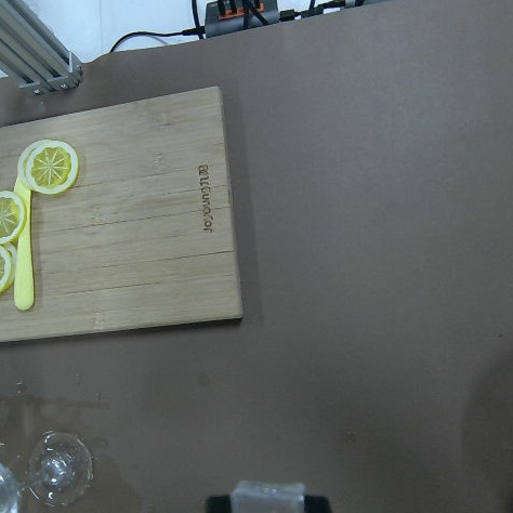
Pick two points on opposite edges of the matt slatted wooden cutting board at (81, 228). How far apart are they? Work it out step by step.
Physical size ≈ 23.7 cm
Opposite edges: (69, 115), (92, 332)
Size in pixels = √((92 − 69)² + (332 − 115)²) = 218 px
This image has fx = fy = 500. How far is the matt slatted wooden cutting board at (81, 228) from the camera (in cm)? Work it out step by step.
Distance = focal length × physical size / size in pixels = 500 × 23.7 / 218 = 54.4 cm
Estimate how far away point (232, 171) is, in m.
0.517
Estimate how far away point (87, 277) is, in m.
0.513
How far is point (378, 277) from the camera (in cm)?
46.9
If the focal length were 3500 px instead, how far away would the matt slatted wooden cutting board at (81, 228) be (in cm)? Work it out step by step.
Distance = focal length × physical size / size in pixels = 3500 × 23.7 / 218 = 380.5 cm
